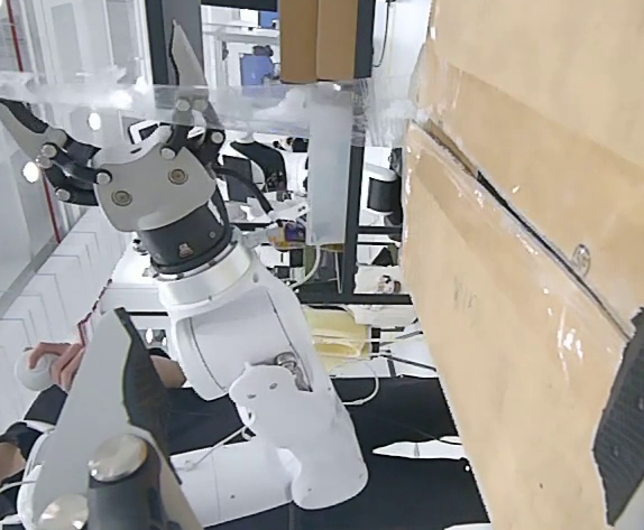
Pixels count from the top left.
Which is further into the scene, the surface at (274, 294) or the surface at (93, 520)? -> the surface at (274, 294)
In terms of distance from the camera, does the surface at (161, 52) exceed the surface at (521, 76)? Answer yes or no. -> yes
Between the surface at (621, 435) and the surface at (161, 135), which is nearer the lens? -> the surface at (621, 435)
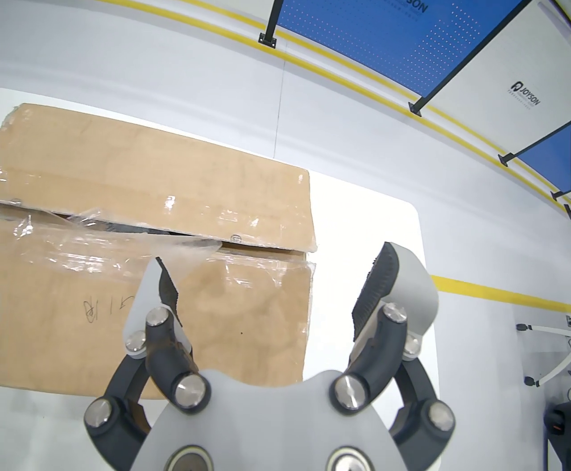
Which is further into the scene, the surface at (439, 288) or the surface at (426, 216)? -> the surface at (426, 216)
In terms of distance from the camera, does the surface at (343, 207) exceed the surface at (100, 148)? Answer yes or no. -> yes
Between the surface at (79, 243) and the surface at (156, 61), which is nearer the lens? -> the surface at (79, 243)
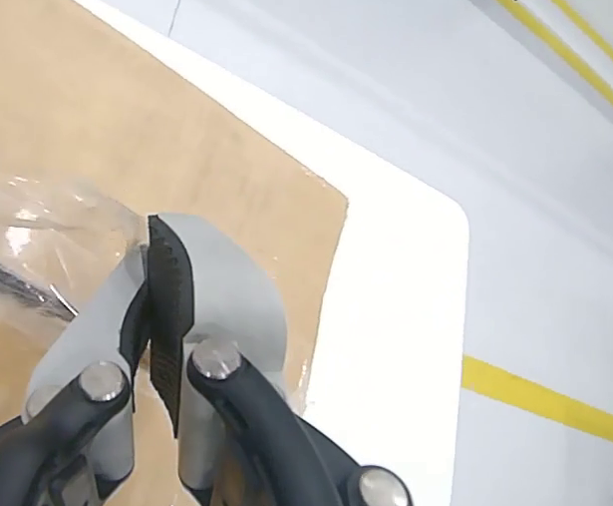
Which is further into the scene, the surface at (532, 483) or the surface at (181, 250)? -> the surface at (532, 483)
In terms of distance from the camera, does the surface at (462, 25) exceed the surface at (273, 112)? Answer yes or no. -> yes
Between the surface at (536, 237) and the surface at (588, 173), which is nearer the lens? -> the surface at (536, 237)
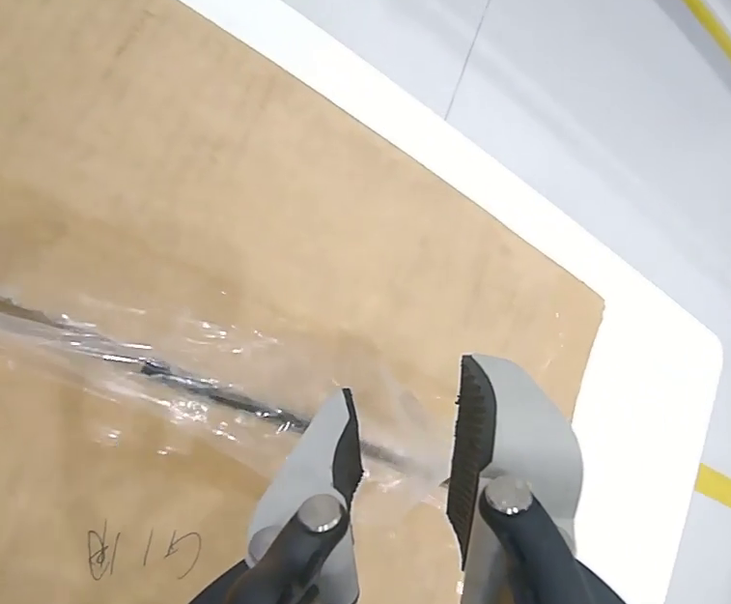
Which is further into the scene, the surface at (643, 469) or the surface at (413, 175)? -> the surface at (643, 469)
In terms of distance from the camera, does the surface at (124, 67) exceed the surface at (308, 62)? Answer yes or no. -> no
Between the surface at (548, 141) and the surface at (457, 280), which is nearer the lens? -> the surface at (457, 280)
